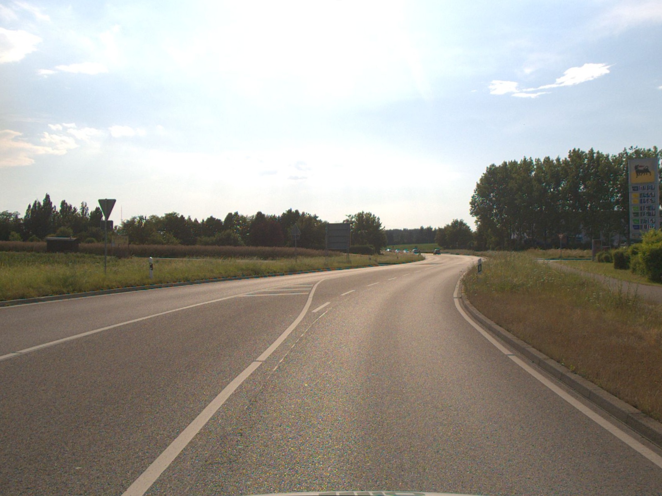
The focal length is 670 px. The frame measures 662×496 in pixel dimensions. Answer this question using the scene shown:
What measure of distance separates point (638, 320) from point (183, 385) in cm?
939

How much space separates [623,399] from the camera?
6.55 meters

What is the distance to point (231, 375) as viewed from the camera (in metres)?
8.02

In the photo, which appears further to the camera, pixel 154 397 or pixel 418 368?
pixel 418 368

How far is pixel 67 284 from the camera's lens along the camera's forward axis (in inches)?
799

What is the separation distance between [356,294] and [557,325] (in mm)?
10889

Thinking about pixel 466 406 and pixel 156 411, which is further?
pixel 466 406

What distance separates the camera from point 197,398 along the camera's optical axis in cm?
673

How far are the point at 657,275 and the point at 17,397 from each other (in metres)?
28.1

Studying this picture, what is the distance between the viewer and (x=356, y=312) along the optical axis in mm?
16165

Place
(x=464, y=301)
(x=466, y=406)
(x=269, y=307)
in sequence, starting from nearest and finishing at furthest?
(x=466, y=406)
(x=269, y=307)
(x=464, y=301)

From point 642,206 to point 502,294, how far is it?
28623mm

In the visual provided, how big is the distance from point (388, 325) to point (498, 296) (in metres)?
5.58

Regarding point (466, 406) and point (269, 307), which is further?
point (269, 307)

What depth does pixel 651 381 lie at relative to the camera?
7.13 meters

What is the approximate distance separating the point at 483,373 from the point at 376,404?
233cm

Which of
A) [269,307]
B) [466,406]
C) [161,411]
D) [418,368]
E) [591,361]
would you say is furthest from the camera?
[269,307]

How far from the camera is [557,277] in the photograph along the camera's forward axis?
23.0m

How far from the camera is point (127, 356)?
921cm

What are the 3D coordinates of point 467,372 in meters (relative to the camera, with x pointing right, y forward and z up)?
(1.74, 8.51, -1.52)

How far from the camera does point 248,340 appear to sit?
11.0 m

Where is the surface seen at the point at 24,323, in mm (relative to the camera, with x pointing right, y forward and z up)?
(-5858, 12815, -1386)

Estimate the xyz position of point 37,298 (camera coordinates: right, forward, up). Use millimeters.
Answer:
(-7781, 17746, -1283)
